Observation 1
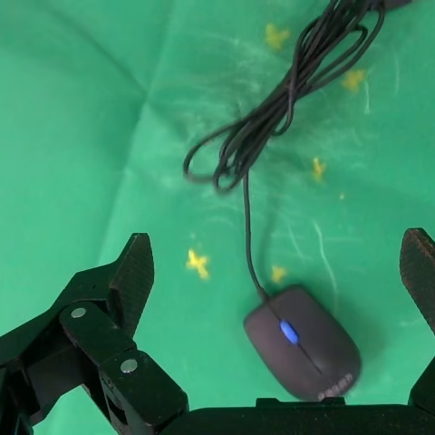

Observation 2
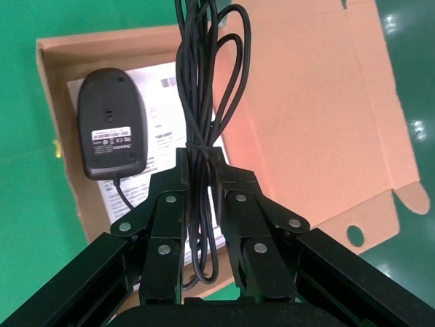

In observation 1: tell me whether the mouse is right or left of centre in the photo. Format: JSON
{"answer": "right"}
